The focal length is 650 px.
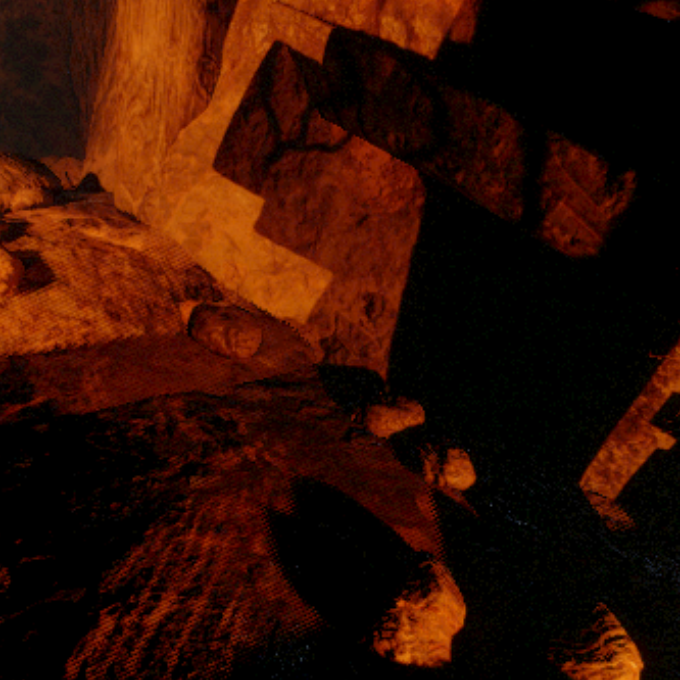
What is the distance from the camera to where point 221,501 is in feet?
5.72

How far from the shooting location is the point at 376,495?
1.92 meters

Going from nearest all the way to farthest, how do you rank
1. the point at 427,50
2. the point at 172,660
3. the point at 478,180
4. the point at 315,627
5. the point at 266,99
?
1. the point at 172,660
2. the point at 315,627
3. the point at 478,180
4. the point at 427,50
5. the point at 266,99

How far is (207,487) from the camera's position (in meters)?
1.78

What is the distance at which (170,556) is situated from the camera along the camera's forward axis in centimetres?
154

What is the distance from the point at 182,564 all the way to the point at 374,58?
1546 mm

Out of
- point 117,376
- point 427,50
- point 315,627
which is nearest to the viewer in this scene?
point 315,627

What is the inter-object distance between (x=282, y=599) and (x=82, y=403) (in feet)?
2.83

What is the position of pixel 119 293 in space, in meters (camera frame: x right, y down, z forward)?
(-0.71, -0.13, 2.23)

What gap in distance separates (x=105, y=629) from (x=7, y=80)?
5465 millimetres

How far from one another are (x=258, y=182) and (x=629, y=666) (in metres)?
1.89

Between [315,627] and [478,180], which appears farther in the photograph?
[478,180]

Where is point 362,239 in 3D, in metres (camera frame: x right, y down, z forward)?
(0.08, -0.33, 2.40)

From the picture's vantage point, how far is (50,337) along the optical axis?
6.73ft

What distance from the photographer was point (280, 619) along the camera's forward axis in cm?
143

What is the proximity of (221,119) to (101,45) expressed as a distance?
86.0 inches

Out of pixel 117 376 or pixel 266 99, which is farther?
pixel 266 99

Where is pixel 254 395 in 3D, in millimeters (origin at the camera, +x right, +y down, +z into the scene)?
(-285, 201, 2215)

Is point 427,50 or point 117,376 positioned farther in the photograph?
point 427,50

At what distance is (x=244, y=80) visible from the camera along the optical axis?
243cm

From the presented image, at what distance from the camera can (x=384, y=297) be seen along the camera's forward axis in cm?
243

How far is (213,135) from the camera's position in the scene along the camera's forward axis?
8.13 ft

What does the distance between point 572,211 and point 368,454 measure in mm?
942
